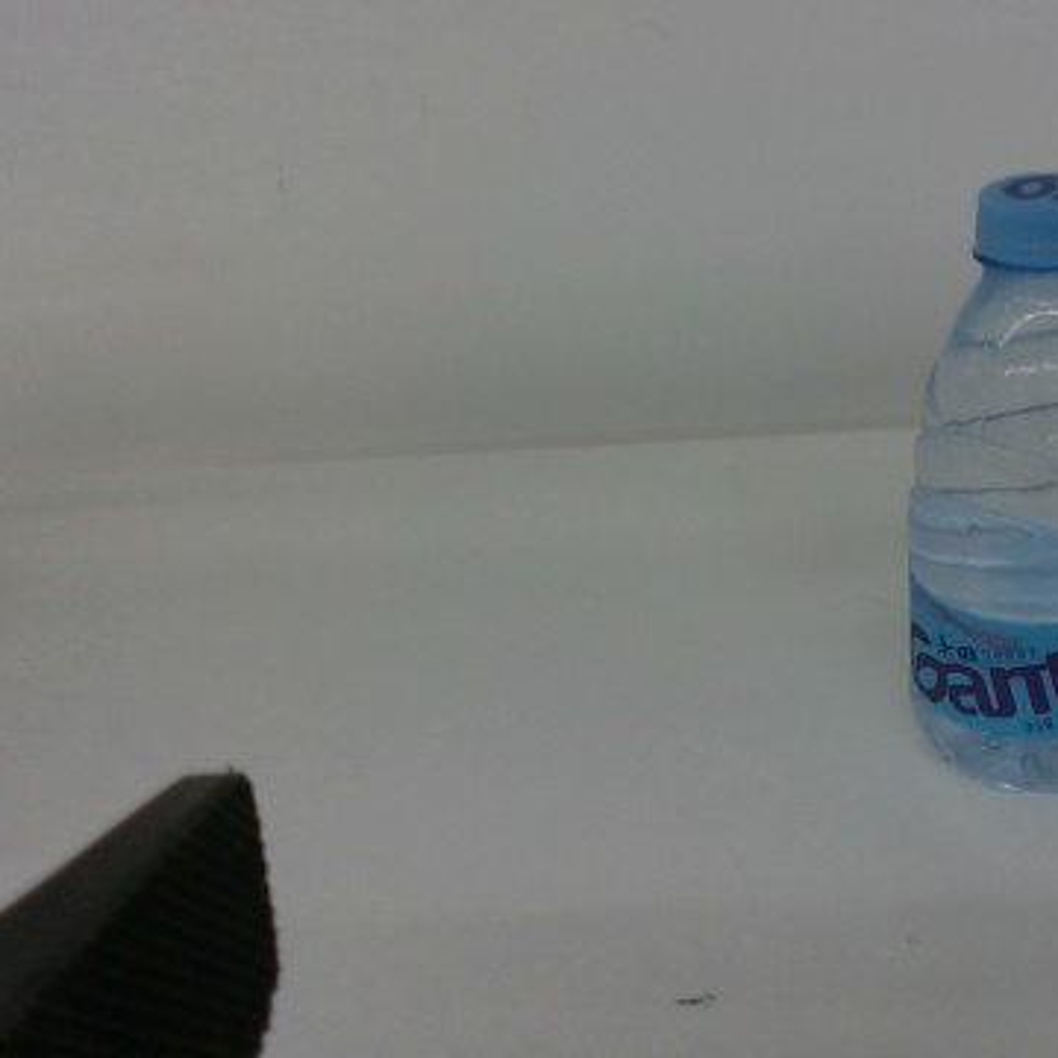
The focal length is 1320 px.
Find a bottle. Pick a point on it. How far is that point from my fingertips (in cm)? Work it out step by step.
Where the fingertips would meet: pixel (714, 894), depth: about 11.9 cm
Bottle: pixel (1035, 504), depth: about 32.8 cm
Ahead = object depth - fingertip depth = 32.8 - 11.9 = 20.9 cm
Right of the fingertips: about 9.2 cm
Down from the fingertips: about -4.0 cm
Straight-line distance = sqrt(ahead^2 + right^2 + down^2) = sqrt(20.9^2 + 9.2^2 + (-4.0)^2) = 23.2 cm
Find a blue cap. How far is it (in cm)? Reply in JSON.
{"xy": [1047, 210], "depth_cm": 30.7}
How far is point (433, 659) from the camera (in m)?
0.467
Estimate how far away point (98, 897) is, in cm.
9.4
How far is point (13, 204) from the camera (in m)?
0.622
